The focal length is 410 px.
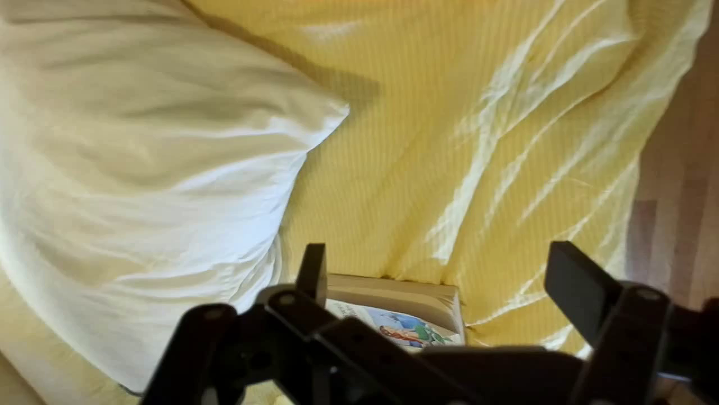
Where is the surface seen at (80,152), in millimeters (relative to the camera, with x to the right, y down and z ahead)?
(-266, -50, 388)

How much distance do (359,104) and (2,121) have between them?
0.353 metres

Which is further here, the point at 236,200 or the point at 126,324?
the point at 126,324

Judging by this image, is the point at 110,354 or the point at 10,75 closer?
the point at 10,75

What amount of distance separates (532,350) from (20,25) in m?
0.520

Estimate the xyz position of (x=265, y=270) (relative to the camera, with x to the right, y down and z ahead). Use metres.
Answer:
(-0.136, 0.091, 0.581)

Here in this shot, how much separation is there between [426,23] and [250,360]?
0.382 m

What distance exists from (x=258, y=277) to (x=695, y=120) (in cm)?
125.6

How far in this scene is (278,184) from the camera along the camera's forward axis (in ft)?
1.450

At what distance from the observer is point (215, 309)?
107 mm

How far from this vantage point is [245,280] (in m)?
0.553

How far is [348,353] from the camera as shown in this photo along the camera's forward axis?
8.6 centimetres

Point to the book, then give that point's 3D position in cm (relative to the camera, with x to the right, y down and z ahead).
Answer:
(401,321), at (5.4, 16.0, 57.0)

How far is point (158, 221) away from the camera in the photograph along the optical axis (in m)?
0.420

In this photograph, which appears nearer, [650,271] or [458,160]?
[458,160]

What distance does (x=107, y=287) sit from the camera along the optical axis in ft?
1.526

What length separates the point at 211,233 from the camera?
44.9cm

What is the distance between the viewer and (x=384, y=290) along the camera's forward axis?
560 millimetres
